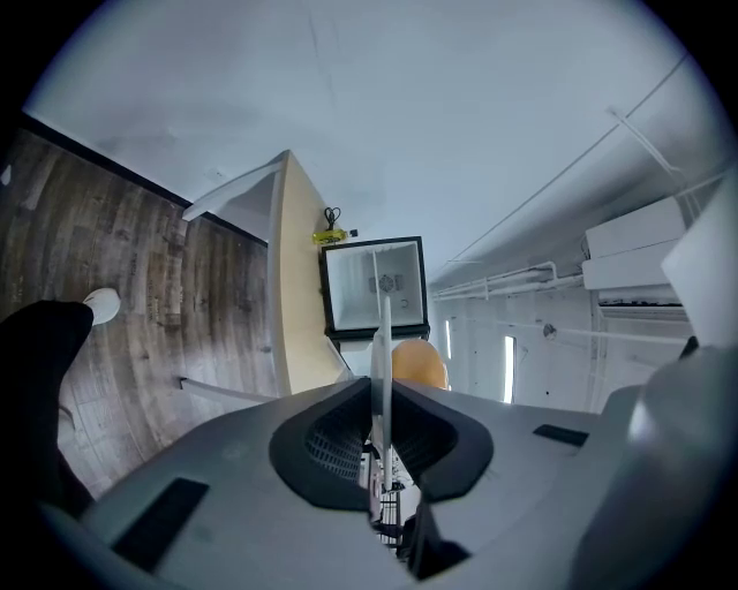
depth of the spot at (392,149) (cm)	56.9
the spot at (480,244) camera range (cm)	175.1
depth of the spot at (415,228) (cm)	134.1
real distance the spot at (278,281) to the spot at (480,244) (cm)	204.6
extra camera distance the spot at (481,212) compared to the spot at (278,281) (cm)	62.1
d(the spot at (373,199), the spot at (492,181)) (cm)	67.6
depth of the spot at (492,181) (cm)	72.7
